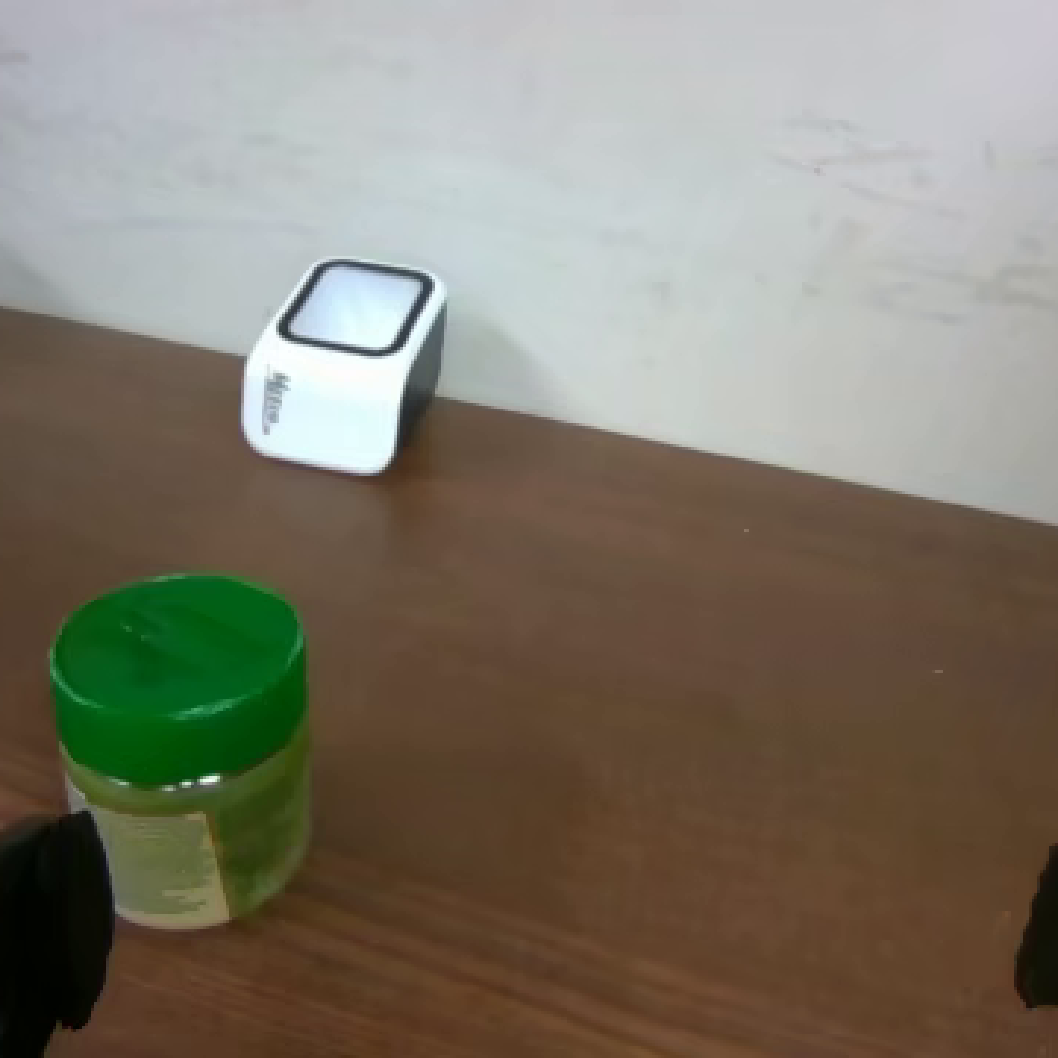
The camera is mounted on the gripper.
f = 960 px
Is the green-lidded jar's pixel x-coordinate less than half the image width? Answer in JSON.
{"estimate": "yes"}
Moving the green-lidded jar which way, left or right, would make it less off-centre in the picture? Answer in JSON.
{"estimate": "right"}
